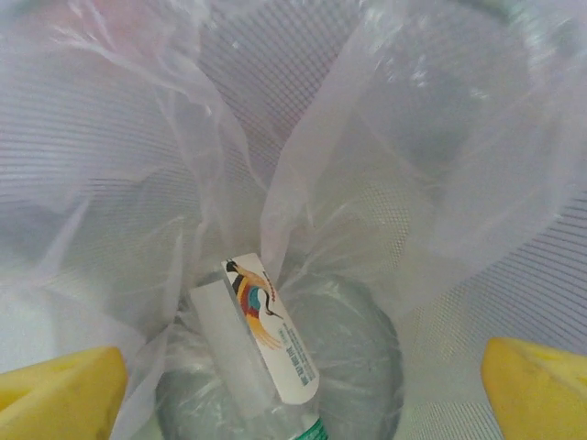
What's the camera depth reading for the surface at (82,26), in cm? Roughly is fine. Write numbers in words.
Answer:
Ten centimetres
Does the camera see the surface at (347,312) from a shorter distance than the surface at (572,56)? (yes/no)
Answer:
No
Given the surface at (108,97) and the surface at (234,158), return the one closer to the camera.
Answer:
The surface at (108,97)
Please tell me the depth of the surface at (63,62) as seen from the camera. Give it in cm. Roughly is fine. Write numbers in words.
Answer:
Ten centimetres
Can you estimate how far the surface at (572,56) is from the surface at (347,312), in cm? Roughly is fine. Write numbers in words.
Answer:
Twenty-seven centimetres
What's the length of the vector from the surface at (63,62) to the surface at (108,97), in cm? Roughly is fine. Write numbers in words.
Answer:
Two centimetres
